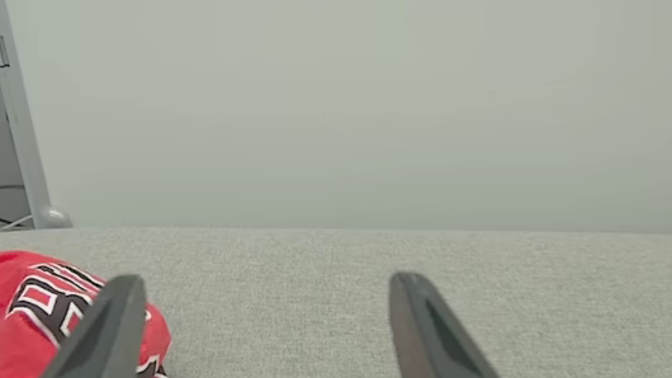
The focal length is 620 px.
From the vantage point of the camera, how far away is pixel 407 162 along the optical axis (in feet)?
2.294

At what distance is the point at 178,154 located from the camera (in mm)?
701

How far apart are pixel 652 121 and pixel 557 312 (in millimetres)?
373

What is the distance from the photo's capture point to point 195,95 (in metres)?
0.668

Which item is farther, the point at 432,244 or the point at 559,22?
the point at 559,22

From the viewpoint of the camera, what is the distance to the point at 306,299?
381 millimetres

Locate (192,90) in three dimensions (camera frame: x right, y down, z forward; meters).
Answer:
(-0.155, -0.107, 0.665)

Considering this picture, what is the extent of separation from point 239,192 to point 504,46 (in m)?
0.315

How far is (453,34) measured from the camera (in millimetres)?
639

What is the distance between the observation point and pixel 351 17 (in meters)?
0.631

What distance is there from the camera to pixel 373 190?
716 millimetres

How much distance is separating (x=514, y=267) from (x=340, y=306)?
0.423 ft

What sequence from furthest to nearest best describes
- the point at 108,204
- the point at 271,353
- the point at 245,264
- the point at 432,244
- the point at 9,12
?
the point at 108,204
the point at 9,12
the point at 432,244
the point at 245,264
the point at 271,353

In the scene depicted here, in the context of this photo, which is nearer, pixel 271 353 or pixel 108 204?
pixel 271 353

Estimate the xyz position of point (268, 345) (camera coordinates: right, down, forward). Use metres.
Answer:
(-0.038, 0.088, 0.340)

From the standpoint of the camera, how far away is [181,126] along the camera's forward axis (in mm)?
685

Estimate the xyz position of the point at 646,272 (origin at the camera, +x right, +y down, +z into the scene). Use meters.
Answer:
(0.202, 0.056, 0.435)

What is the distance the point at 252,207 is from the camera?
72.9 cm

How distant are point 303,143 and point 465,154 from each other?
0.173m

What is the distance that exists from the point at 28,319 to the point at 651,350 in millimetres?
318

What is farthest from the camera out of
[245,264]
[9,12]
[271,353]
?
[9,12]

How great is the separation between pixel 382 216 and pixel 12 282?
50.7 cm
